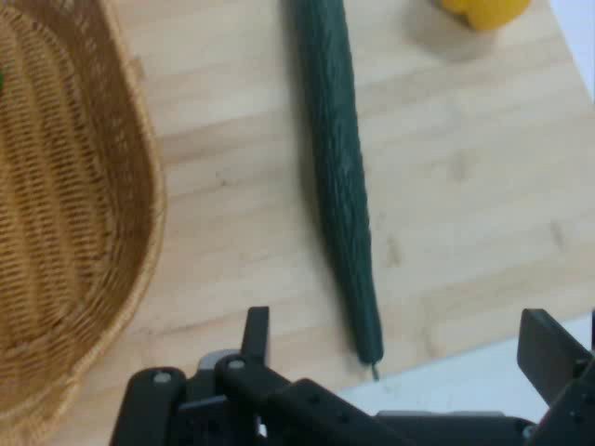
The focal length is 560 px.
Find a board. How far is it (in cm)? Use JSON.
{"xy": [232, 186], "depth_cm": 42.3}
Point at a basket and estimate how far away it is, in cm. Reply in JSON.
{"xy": [93, 232], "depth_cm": 40.4}
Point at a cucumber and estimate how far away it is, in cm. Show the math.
Position in the image: (338, 166)
Edge pixels: (316, 187), (364, 180)
Size in the image = √((364 - 316)² + (187 - 180)²) = 49 px
True size ≈ 3.6 cm
Depth = focal length · true size / size in the image = 560 · 3.6 / 49 = 41.1 cm
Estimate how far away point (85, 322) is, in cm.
38.6
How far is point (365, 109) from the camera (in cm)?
44.3
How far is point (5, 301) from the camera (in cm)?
39.2
